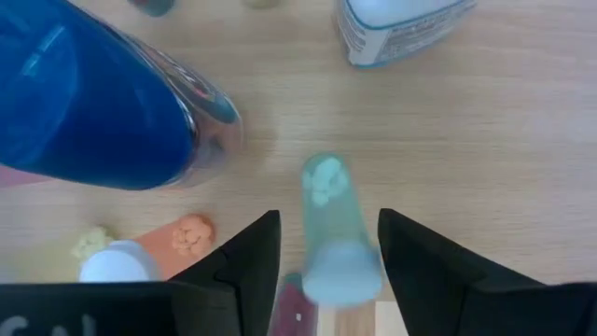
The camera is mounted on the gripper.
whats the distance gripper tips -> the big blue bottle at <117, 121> 7.3 cm
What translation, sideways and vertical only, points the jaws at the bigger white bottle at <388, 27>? right 1.6 cm, up 6.5 cm
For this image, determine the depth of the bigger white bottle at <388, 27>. 9.2 cm
